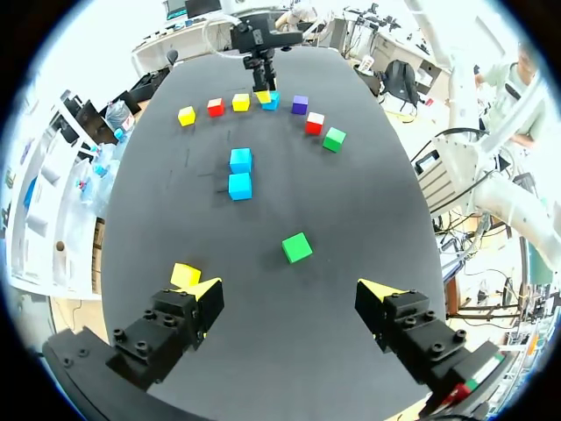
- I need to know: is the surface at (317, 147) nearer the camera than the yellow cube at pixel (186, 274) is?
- nope
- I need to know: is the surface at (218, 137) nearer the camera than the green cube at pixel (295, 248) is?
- nope
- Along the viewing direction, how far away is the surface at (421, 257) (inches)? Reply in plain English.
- The depth of the surface at (421, 257) is 10.3 in.
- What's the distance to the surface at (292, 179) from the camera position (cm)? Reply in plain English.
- The surface at (292, 179) has a depth from the camera of 29.8 cm.
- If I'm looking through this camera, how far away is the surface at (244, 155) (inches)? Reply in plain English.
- The surface at (244, 155) has a depth from the camera of 10.8 in.
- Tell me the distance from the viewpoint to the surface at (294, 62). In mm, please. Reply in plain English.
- Measured from the camera, the surface at (294, 62) is 456 mm away.
